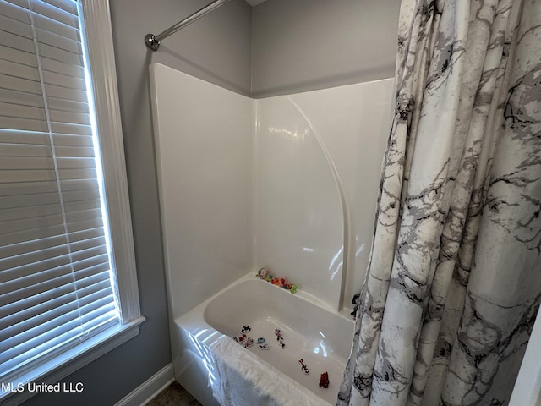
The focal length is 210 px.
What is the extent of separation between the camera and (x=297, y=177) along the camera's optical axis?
1.56 metres

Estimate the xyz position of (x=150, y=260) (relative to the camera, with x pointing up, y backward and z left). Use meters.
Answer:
(-0.34, -1.23, 0.71)

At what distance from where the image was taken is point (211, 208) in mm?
1475

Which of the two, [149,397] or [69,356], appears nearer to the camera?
[69,356]

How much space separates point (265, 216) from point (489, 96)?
1.44m

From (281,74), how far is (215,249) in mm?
1405

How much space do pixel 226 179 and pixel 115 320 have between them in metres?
1.04

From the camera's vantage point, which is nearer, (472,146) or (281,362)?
(472,146)

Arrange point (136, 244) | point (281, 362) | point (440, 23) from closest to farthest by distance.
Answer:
point (440, 23)
point (136, 244)
point (281, 362)

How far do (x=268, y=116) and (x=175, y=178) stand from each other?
866mm

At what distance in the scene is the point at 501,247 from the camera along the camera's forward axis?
21.3 inches

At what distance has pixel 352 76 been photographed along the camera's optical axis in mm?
1321

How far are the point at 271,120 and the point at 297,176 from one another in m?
0.49

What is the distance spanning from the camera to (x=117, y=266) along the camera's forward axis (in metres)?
1.08

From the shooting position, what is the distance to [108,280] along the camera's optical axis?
109cm

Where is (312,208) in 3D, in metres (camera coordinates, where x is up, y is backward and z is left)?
(-0.04, -1.53, -0.31)

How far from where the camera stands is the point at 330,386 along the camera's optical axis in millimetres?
1339

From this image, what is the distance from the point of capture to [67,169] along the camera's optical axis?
90cm

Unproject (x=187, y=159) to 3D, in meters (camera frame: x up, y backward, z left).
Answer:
(0.27, -1.28, 0.51)

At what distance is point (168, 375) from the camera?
55.2 inches

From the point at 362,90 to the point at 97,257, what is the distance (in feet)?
5.61

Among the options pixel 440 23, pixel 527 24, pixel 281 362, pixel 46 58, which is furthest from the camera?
pixel 281 362

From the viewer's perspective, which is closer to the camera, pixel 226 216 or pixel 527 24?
pixel 527 24
